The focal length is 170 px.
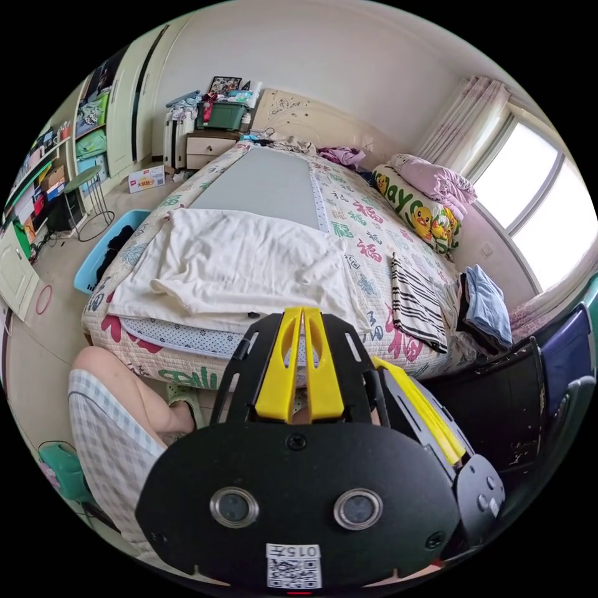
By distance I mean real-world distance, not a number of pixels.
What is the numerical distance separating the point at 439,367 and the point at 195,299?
832 millimetres

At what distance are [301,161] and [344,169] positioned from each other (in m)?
0.552

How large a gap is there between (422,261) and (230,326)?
99.7cm

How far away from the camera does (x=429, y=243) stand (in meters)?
1.068

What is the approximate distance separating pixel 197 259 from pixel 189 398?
20.20 inches

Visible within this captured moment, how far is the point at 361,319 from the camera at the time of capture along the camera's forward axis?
426 millimetres

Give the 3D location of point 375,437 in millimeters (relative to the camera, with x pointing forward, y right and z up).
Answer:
(45, 25, -44)

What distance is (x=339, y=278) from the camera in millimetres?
443

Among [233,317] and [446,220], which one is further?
[446,220]

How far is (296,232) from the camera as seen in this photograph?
1.506 feet

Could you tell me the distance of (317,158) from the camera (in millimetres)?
1302

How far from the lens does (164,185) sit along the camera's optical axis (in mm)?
1138

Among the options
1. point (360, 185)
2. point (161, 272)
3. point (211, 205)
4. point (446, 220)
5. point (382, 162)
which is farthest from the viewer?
point (382, 162)

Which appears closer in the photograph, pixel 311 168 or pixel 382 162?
pixel 311 168

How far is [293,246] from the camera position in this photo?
42.7cm

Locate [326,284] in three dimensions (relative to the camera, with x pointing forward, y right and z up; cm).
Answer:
(40.0, 6.0, 4.7)

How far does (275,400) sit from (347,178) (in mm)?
1614

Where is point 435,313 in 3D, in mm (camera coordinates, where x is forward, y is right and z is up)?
(576, 542, -35)

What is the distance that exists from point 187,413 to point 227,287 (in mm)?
498

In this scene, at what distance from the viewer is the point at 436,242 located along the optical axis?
1041 millimetres

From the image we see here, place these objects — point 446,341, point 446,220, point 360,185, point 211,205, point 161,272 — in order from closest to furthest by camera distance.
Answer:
1. point 161,272
2. point 211,205
3. point 446,341
4. point 446,220
5. point 360,185

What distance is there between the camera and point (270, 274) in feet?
1.241

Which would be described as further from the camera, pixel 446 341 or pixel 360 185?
pixel 360 185
